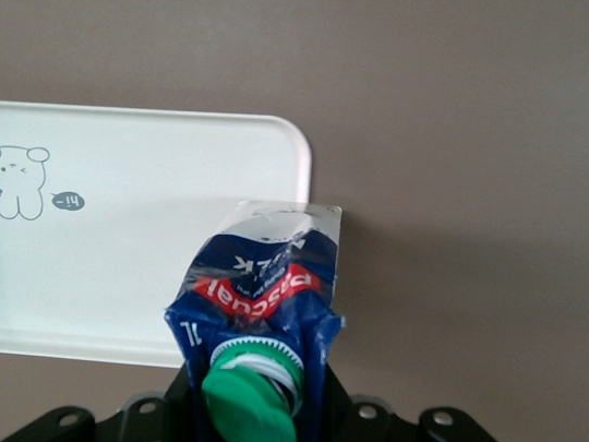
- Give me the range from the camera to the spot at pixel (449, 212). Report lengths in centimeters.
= 34.7
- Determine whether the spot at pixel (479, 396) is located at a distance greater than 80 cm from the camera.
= No
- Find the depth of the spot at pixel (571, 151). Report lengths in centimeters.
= 33.3
